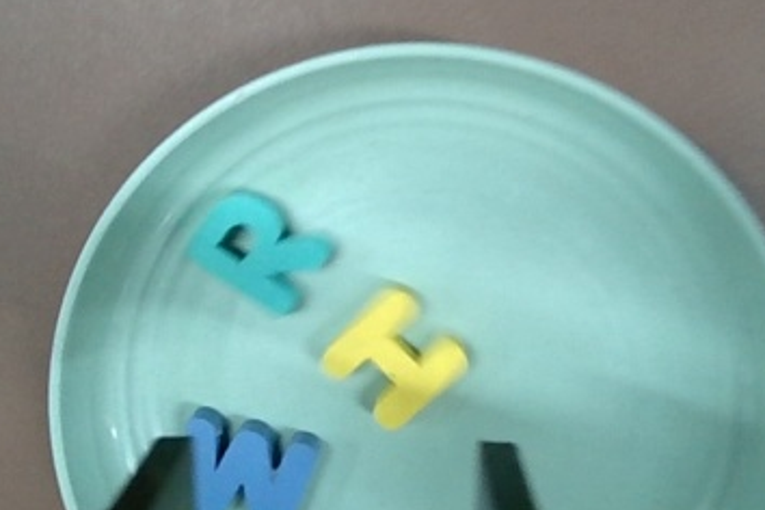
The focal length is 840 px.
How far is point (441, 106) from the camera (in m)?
0.221
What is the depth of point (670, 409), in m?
0.232
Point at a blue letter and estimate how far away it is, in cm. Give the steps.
Pixel: (243, 245)
Endpoints: (209, 215), (292, 271)
Apparent span = sqrt((292 - 209)^2 + (271 - 215)^2) = 100 px
Actual span ≈ 2.7 cm
Distance = focal length * actual span / apparent span = 840 * 2.7 / 100 = 22.7 cm
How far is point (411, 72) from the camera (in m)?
0.215
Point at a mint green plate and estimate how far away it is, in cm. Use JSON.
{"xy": [612, 290], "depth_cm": 23.1}
